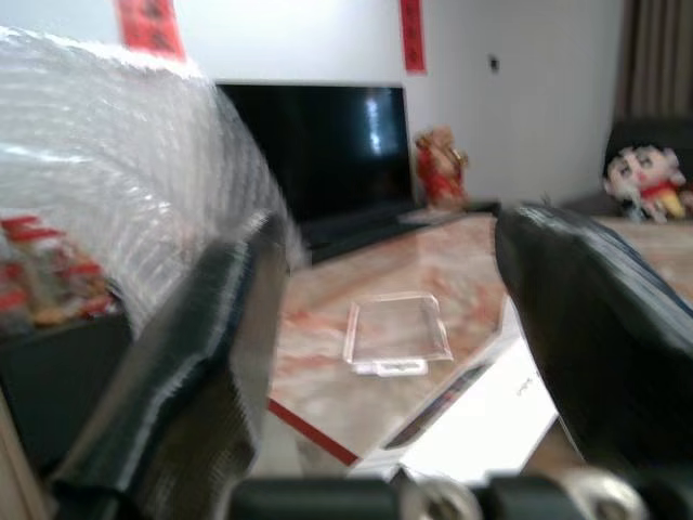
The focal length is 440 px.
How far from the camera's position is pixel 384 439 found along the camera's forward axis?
33.3 centimetres

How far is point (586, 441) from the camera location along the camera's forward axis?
73mm

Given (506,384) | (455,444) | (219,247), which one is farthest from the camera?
(506,384)

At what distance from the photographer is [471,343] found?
0.474 metres

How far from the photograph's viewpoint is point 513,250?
90mm

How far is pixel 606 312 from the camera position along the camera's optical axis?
64 mm

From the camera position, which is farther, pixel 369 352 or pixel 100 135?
pixel 369 352

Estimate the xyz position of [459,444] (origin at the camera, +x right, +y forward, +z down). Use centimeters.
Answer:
(7.2, 27.4, 11.9)

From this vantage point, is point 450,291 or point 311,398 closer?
point 311,398

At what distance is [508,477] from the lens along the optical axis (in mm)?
53

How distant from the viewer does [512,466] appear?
25.4 cm

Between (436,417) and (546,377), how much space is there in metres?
0.245

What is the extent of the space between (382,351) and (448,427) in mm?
189

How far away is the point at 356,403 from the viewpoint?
0.392 meters

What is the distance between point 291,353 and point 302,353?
1.3 cm

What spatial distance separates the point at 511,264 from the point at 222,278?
0.060 meters

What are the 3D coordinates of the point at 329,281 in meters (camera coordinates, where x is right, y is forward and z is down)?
(-0.025, 0.763, 0.048)

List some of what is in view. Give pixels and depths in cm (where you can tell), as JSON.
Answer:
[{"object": "clear plastic tray", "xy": [394, 330]}, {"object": "long white flattened carton", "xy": [475, 407], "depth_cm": 30.8}, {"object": "black television", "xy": [314, 140]}]
